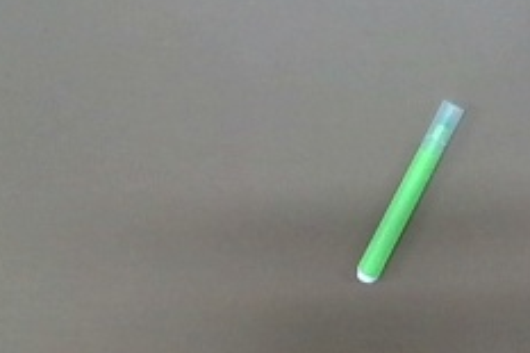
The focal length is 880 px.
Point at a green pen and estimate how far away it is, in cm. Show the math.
Location: (417, 178)
Endpoints: (364, 280), (453, 106)
Apparent size = sqrt((453 - 364)**2 + (280 - 106)**2) = 195 px
True size ~ 13.0 cm
Distance = focal length * true size / apparent size = 880 * 13.0 / 195 = 58.7 cm
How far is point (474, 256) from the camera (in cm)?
58.7
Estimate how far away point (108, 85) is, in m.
0.583
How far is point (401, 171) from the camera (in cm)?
58.2
